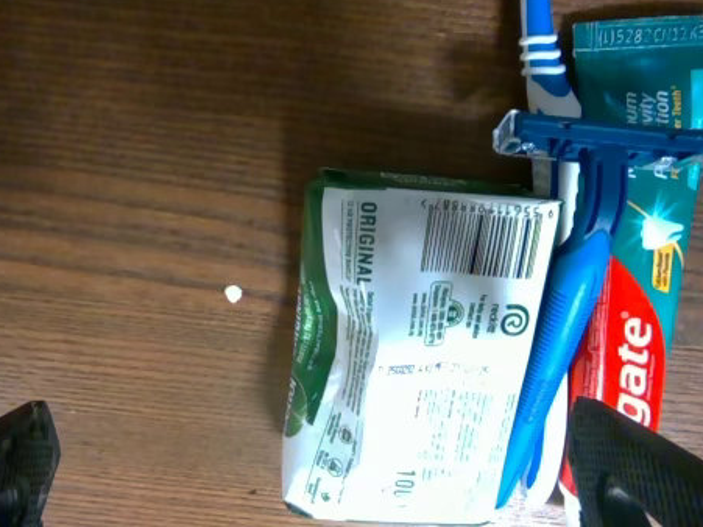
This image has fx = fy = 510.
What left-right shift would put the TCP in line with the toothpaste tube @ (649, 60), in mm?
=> Maybe 82 mm right.
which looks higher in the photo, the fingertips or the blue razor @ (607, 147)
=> The blue razor @ (607, 147) is higher in the photo.
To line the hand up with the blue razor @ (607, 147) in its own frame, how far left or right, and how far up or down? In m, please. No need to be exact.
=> Go 0.07 m right and 0.05 m up.
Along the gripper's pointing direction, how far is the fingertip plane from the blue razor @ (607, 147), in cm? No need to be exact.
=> It's 4 cm.
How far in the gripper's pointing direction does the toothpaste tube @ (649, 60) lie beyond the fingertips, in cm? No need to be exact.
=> I'd say 5 cm.
